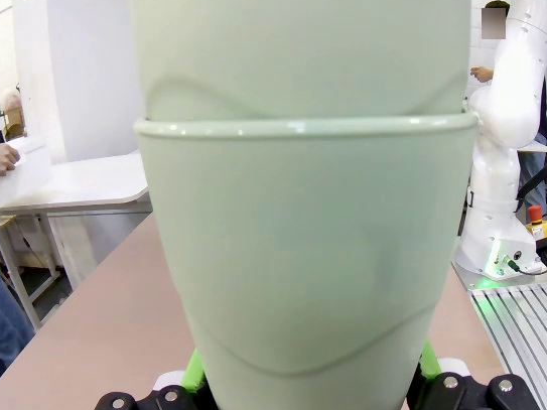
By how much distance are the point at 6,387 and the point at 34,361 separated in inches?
2.25

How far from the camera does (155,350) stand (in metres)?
0.401

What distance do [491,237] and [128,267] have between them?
0.712 meters

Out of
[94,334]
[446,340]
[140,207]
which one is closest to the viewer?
[446,340]

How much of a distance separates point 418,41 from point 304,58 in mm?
19

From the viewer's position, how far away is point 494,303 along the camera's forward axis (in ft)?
2.009

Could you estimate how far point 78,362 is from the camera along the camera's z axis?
378 mm

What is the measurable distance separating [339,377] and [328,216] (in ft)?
0.140

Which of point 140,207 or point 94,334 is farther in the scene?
point 140,207

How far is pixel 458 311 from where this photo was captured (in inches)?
16.20

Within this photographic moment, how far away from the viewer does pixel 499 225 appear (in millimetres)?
662

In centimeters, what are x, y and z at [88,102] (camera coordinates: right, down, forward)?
(-107.8, -61.1, 189.7)

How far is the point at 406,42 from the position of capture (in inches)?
2.07

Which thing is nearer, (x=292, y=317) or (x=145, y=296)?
(x=292, y=317)

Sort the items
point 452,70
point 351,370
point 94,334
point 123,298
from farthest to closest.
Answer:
point 123,298 → point 94,334 → point 351,370 → point 452,70

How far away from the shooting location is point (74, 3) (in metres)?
1.633

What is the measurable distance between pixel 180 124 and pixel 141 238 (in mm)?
701

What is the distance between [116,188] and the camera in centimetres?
107.9

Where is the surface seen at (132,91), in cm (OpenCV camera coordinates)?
(-100.8, -82.6, 241.4)

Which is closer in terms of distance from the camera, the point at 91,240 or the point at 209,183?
the point at 209,183

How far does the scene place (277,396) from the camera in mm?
82

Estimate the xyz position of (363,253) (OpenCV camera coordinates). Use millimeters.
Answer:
(16, 9, 64)
